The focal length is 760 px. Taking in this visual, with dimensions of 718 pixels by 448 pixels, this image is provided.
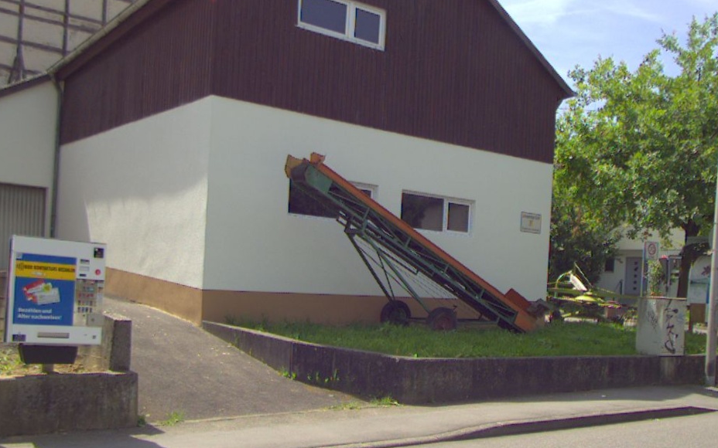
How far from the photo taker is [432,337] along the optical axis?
11655mm

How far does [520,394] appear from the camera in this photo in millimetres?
10955

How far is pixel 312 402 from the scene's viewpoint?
31.1 ft

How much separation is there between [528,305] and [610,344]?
2.03m

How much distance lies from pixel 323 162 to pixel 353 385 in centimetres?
381

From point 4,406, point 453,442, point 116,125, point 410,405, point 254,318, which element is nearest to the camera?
point 4,406

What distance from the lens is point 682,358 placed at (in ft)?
46.2

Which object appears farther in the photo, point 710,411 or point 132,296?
point 132,296

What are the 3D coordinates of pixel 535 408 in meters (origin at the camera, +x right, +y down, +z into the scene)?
(2.28, 2.31, 9.78)

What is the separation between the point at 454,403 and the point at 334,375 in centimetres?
179

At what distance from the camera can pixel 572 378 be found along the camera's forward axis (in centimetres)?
1226

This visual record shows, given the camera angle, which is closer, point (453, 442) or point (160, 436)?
point (160, 436)

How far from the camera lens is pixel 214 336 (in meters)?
12.0

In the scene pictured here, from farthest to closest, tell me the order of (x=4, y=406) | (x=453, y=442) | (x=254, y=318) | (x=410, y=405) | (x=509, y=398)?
(x=254, y=318) → (x=509, y=398) → (x=410, y=405) → (x=453, y=442) → (x=4, y=406)

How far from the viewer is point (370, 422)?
862cm

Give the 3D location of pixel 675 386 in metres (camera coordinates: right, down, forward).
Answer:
(5.42, 2.70, 13.00)

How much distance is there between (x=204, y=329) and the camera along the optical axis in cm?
1240

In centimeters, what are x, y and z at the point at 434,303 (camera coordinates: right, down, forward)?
(129, 132, 1315)

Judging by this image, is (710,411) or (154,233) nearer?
(710,411)

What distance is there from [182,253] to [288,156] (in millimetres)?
2466

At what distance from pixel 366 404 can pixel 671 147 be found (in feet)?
34.1

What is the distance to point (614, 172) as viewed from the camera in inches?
691

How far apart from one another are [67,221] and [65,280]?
10305 millimetres
